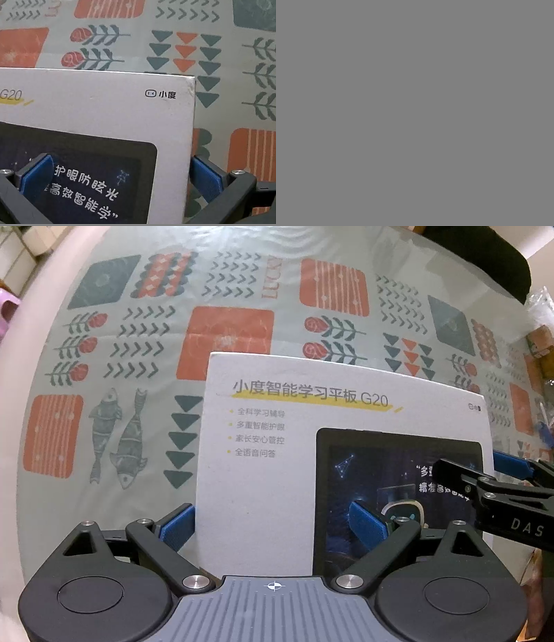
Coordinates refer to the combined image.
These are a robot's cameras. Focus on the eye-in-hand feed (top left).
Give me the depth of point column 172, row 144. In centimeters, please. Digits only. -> 13.2
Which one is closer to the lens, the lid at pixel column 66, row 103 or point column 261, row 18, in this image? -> lid at pixel column 66, row 103
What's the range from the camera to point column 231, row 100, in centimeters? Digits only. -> 27.1
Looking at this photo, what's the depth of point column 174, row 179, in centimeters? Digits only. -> 12.7
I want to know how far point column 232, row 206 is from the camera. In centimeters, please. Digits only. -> 7.1
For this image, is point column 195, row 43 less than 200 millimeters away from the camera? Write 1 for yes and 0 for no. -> 0
